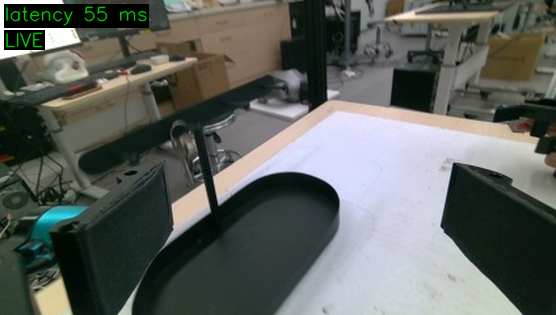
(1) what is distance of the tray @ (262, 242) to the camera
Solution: About 0.38 m
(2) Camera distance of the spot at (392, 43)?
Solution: About 4.56 m
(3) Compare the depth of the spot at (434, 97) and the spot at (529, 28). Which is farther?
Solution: The spot at (529, 28)
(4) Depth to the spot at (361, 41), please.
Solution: About 4.61 m
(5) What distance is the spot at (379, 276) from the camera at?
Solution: About 0.32 m
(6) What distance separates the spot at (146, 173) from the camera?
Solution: About 0.08 m
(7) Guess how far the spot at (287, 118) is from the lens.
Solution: About 2.33 m
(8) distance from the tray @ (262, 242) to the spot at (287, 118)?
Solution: About 2.00 m
